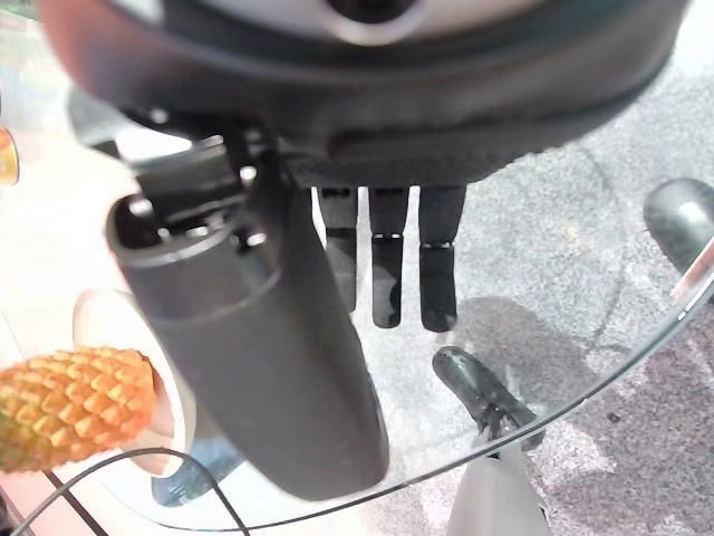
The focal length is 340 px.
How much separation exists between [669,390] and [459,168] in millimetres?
577

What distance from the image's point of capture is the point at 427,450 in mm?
644

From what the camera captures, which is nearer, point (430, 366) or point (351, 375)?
point (351, 375)

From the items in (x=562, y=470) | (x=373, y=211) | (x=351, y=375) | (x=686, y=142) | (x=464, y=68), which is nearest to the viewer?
(x=464, y=68)

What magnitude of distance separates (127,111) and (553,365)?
0.610 metres

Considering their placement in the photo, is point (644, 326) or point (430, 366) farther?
point (430, 366)

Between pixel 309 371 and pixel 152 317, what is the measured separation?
0.029 meters

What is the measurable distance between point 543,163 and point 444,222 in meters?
0.472

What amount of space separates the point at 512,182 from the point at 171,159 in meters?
0.562

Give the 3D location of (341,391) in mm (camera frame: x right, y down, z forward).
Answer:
(-3, 25, 73)

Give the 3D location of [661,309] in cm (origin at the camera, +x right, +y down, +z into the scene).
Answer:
(41.9, 4.3, 45.9)

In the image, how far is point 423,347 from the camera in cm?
62.5

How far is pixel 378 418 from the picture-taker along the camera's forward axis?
9.3 cm

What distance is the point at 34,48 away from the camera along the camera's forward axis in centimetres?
38.8

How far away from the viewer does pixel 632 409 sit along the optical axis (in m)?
0.473

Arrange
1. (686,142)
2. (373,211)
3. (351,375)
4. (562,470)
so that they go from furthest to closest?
1. (562,470)
2. (686,142)
3. (373,211)
4. (351,375)

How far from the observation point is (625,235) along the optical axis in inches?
18.66

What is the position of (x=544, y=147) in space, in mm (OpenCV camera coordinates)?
(34, -23, 61)

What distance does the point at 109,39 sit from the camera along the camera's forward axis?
0.136 feet

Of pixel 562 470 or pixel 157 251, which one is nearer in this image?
pixel 157 251

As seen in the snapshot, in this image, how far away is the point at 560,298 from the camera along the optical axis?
517 mm

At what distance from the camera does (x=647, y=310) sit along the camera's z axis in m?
0.467

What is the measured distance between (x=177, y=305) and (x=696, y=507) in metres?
0.698
